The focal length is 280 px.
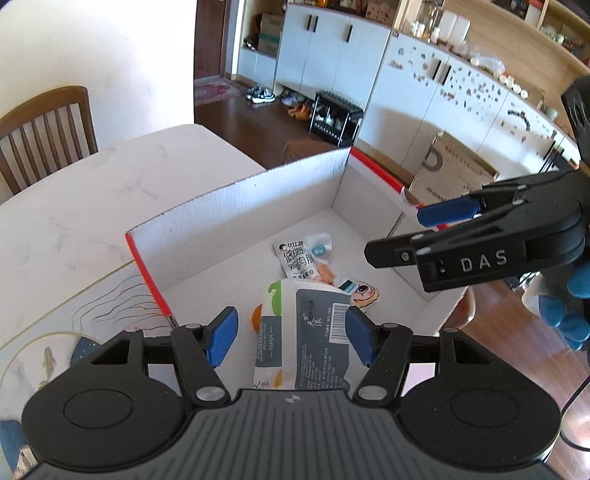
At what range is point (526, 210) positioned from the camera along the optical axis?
3.97 inches

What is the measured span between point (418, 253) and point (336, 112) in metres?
2.008

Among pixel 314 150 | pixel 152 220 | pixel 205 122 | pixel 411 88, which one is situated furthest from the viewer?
pixel 205 122

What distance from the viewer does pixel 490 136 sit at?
1210 millimetres

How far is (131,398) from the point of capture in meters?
0.051

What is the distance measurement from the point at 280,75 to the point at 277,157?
1036mm

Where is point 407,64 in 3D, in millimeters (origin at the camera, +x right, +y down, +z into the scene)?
(727, -1139, 1364)

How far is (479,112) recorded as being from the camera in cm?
119.1

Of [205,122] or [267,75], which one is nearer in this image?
[205,122]

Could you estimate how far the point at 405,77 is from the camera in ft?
4.680

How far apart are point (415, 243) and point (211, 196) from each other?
0.183 meters

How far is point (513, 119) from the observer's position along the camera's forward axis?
104.1 cm

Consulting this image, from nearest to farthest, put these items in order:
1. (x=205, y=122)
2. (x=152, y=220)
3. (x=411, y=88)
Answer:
(x=152, y=220)
(x=411, y=88)
(x=205, y=122)

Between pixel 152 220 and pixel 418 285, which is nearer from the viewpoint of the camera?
pixel 152 220

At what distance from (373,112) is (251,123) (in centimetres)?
95.4

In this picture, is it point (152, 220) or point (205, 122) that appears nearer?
point (152, 220)

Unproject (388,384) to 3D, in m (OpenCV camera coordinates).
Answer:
(0.025, 0.036, 0.061)

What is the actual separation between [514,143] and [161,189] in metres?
1.708

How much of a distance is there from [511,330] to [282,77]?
2.679 metres

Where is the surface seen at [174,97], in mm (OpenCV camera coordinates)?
(-534, -666, 1039)

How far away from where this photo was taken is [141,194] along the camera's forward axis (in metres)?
0.374

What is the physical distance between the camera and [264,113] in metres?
2.204

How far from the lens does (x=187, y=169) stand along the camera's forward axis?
1.393 ft
